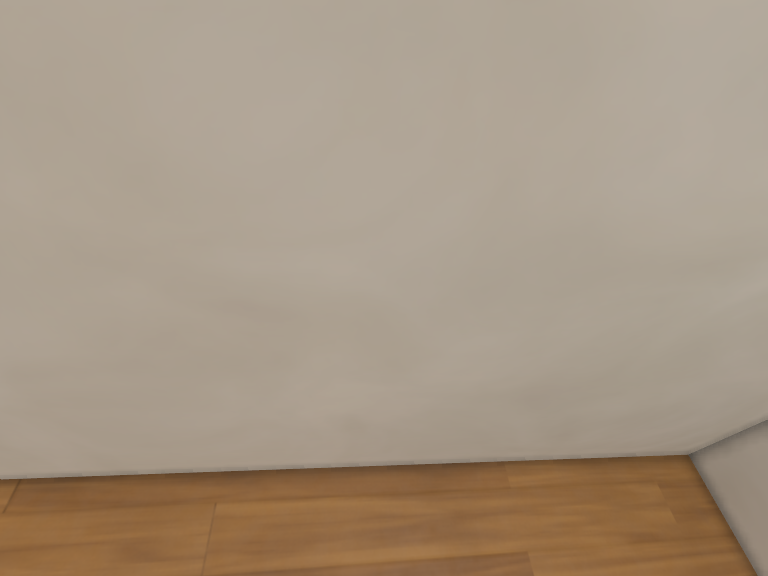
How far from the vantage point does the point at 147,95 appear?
0.907 feet

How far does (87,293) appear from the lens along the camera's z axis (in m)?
0.429

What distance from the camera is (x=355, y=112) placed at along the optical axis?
0.297 meters

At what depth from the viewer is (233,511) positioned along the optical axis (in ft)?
2.938

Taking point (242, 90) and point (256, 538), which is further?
point (256, 538)

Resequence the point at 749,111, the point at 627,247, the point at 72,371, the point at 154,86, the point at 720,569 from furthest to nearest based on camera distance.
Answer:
the point at 720,569
the point at 72,371
the point at 627,247
the point at 749,111
the point at 154,86

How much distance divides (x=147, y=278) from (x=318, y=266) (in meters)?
0.189

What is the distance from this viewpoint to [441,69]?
0.911 feet

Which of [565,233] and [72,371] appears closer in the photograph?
[565,233]

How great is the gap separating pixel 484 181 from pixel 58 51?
33.3 cm

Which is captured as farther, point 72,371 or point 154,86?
point 72,371

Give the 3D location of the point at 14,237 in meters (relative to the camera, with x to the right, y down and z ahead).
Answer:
(-0.356, -0.049, 0.363)

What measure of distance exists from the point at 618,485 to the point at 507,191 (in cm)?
109.6

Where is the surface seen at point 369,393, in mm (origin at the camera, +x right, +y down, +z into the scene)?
(-26, 189, 675)

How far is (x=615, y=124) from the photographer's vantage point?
32.0cm

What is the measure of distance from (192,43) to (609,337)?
63.3cm

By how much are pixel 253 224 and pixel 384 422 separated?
1.804ft

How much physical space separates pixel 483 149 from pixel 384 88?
0.102 meters

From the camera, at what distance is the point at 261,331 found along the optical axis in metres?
0.509

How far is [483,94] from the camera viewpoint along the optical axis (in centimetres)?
29.4

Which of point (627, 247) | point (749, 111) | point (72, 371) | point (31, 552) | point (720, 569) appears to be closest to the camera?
point (749, 111)

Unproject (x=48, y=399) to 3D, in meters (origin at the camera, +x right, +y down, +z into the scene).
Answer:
(-0.540, 0.179, 0.607)

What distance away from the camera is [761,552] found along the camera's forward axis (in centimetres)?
95.4
